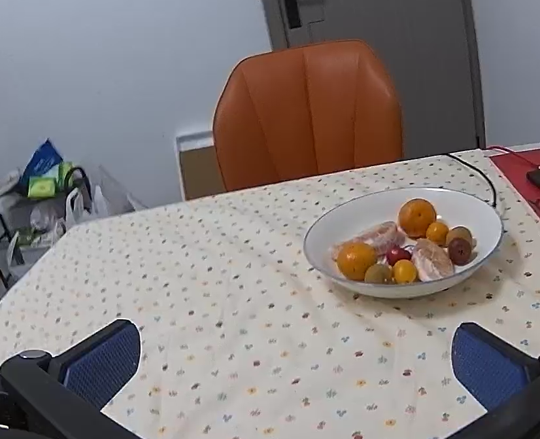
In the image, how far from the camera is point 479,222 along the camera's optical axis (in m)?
0.489

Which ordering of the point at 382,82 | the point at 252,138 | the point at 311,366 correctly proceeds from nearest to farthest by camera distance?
the point at 311,366 → the point at 382,82 → the point at 252,138

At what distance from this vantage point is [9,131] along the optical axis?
7.254ft

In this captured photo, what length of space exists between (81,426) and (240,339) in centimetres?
39.1

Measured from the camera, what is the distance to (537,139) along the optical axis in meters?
1.515

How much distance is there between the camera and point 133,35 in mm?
2005

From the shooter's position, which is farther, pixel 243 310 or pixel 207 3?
pixel 207 3

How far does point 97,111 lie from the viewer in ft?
7.082

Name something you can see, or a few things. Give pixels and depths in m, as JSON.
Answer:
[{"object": "small red cherry-like fruit", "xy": [398, 256], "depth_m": 0.476}, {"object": "white shallow ceramic bowl", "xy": [488, 213], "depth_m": 0.486}, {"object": "orange padded chair", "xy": [310, 114], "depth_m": 1.248}]

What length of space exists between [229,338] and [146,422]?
120 millimetres

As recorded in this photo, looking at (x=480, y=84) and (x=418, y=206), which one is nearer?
(x=418, y=206)

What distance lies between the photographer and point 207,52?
79.98 inches

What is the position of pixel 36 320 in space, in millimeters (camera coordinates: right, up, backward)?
(-294, -127, -554)

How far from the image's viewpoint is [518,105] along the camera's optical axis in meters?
1.624

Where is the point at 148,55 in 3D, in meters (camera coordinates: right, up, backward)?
(-0.546, 0.727, -2.043)

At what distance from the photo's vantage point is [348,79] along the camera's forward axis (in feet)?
3.845

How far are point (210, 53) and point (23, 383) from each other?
2.109 metres

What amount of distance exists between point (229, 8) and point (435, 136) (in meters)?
1.090
